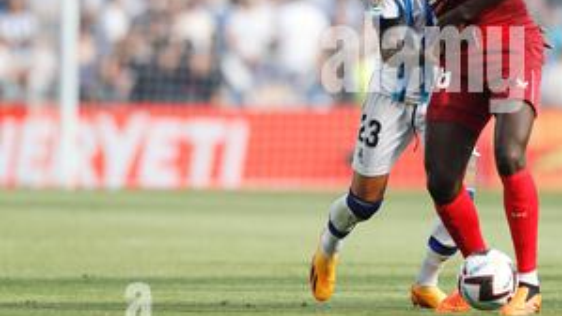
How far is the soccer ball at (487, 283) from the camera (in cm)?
1068.8
